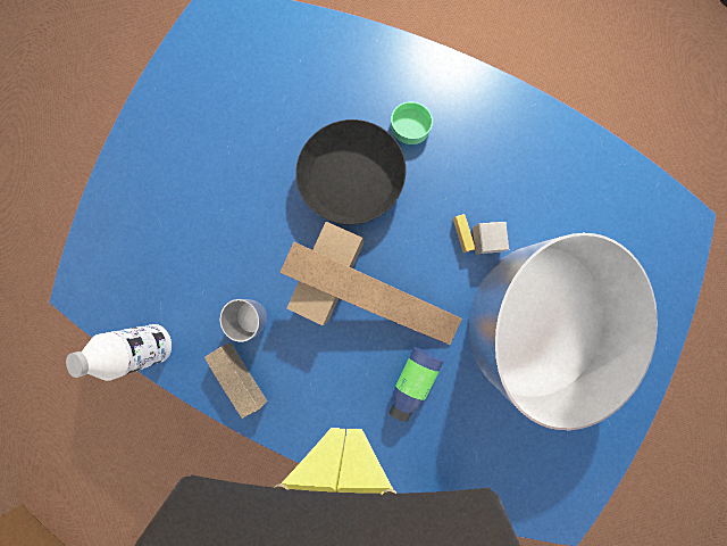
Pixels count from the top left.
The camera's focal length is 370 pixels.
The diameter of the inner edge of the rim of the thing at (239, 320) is 54 millimetres.
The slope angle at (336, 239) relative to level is 0 degrees.
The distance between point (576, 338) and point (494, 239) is 213 millimetres.
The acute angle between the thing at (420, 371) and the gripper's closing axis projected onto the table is 67 degrees.
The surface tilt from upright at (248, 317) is 90 degrees.
